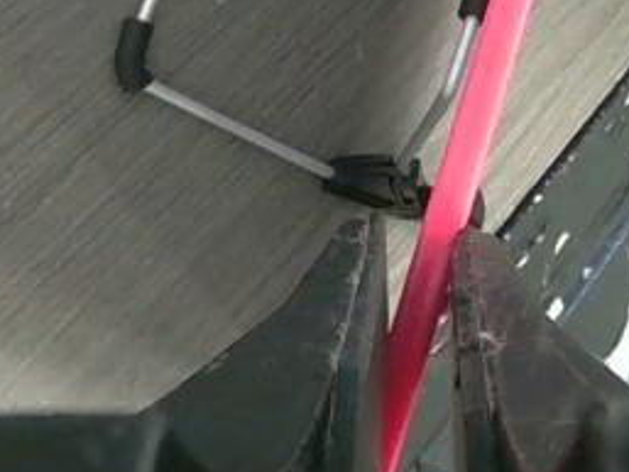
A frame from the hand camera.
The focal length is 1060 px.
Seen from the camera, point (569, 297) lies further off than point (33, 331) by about 16.5 cm.
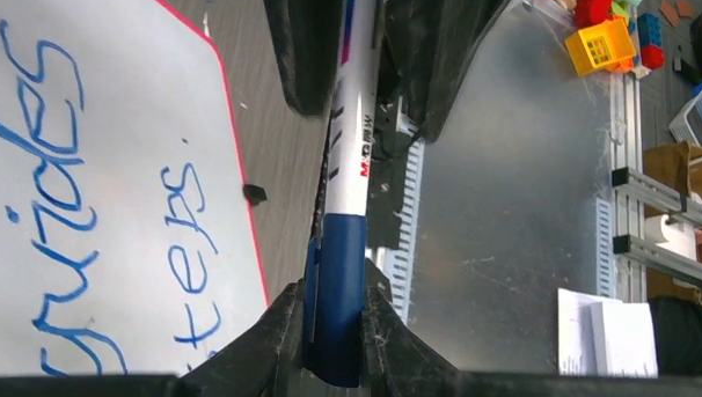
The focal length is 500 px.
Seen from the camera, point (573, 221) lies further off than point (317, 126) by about 19.2 cm.
